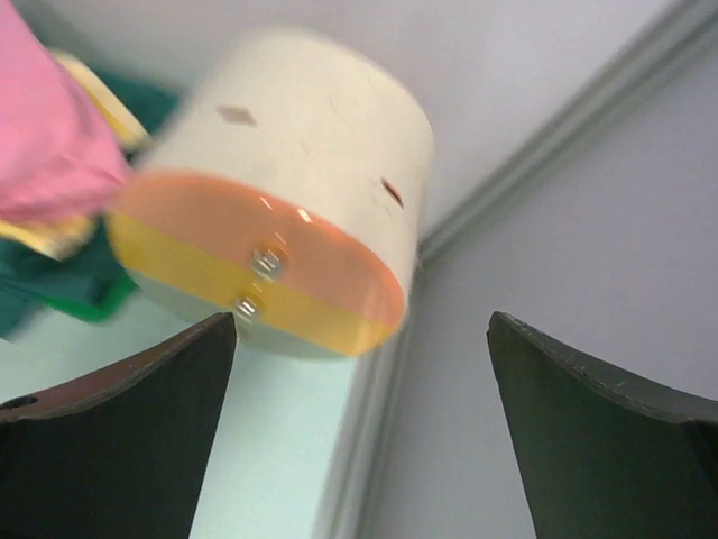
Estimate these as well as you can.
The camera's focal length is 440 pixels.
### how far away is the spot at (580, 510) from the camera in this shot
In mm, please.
About 88 mm.

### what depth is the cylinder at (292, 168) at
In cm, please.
About 27.1 cm.

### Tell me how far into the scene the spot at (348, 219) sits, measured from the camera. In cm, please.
About 27.6 cm.

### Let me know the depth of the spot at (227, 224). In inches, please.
About 11.0 in.

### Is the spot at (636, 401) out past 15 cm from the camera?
No.

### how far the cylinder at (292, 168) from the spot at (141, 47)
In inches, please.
About 12.2 in.

